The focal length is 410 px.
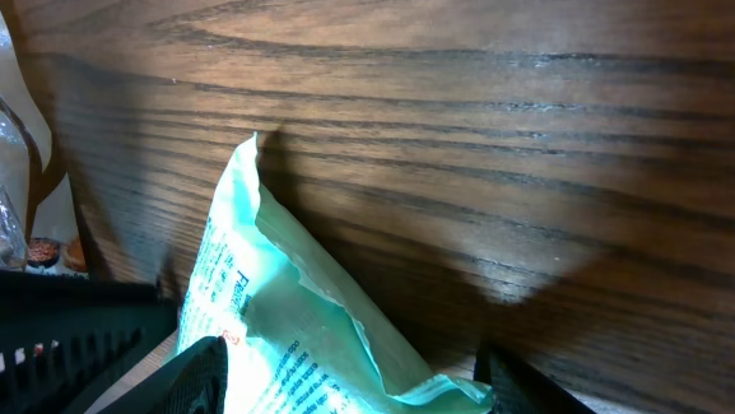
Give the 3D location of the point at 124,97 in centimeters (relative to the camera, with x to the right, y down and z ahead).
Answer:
(-7.8, -3.5, 13.0)

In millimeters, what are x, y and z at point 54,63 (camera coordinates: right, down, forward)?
(-112, -51, 142)

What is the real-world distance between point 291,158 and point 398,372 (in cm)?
5.8

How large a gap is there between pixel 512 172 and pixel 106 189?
0.496 ft

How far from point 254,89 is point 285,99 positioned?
0.010 meters

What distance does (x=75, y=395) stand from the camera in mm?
133

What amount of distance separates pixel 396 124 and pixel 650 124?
44 mm

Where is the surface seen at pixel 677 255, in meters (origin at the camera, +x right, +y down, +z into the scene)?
(0.052, 0.008, 0.070)

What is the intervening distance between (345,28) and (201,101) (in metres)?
0.051

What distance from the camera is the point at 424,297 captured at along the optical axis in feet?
0.329

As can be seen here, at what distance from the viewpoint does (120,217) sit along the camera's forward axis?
6.31 inches

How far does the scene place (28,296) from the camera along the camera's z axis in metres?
0.118

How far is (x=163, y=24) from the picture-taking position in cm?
10.9

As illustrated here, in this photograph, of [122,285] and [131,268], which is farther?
[131,268]

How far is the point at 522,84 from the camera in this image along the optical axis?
72 millimetres

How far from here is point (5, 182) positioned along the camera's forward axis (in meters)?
0.163

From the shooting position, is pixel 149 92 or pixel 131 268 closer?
pixel 149 92

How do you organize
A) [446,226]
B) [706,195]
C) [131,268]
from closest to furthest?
[706,195]
[446,226]
[131,268]

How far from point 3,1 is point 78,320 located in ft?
0.384

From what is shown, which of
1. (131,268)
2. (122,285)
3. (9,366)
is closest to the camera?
(9,366)

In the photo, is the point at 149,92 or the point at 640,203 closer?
the point at 640,203

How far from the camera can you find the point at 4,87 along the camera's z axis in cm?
14.8

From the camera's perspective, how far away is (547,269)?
83 millimetres
